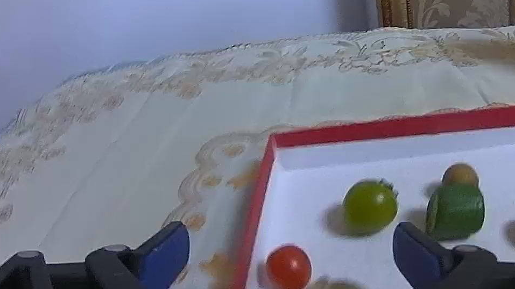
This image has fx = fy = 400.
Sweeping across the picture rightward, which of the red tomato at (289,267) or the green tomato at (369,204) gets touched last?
The green tomato.
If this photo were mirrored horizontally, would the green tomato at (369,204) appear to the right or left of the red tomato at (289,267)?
Left.
